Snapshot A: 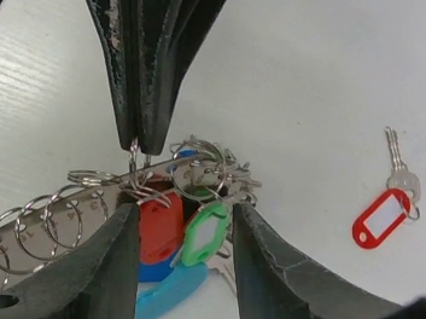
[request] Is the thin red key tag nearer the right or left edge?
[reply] Right
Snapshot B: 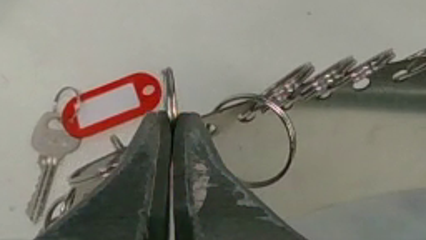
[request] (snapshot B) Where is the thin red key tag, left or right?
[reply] Left
